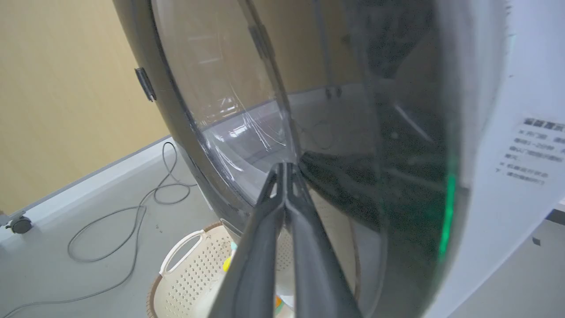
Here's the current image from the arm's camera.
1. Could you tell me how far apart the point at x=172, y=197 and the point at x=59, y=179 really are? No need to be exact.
~46 cm
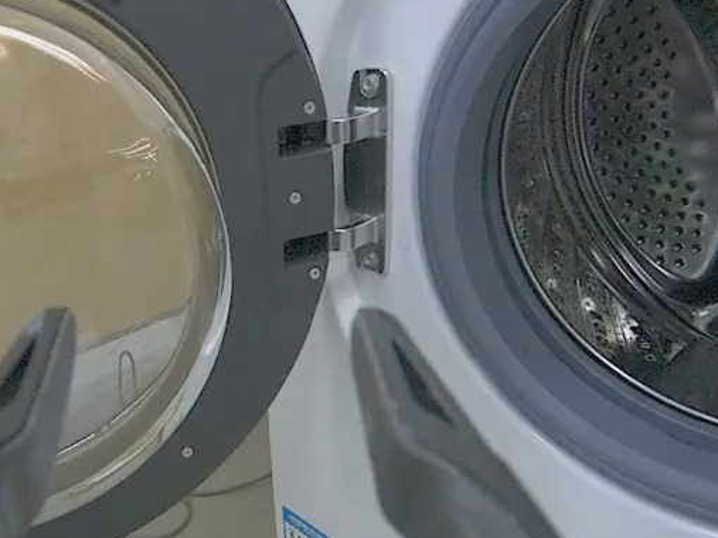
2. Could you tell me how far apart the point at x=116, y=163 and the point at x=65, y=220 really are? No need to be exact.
~4 cm
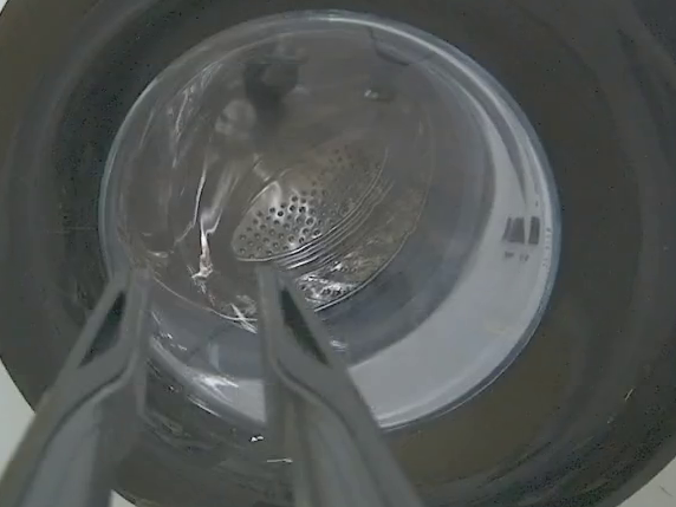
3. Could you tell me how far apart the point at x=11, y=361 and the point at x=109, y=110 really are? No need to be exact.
~21 cm
